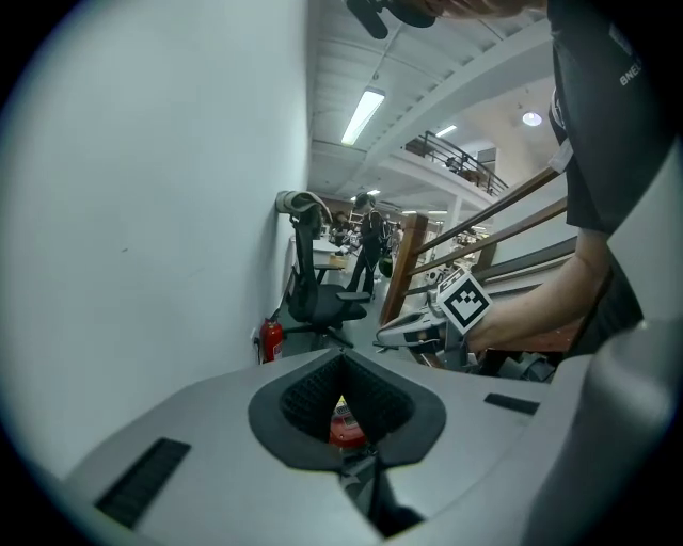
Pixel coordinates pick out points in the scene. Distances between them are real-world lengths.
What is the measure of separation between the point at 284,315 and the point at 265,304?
73.5 centimetres

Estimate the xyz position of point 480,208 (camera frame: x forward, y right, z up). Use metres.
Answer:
(3.865, 4.344, 1.975)

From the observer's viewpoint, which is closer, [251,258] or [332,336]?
[251,258]

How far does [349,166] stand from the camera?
11.738ft

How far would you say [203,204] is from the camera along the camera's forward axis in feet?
0.993

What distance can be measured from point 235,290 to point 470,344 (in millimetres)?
723

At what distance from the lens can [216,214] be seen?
371 mm

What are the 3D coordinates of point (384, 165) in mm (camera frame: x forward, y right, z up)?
(3065, 967, 2313)

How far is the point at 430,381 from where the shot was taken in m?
0.063

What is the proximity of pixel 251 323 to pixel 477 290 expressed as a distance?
0.937 metres

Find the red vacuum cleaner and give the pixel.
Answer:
(345, 427)

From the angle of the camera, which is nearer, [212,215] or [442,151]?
[212,215]

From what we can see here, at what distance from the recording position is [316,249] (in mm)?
1747

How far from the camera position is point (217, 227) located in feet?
1.277

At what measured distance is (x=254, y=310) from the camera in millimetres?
835

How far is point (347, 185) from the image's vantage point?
483.8cm

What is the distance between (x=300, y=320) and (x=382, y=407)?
116.9 centimetres

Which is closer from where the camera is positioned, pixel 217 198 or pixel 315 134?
pixel 217 198
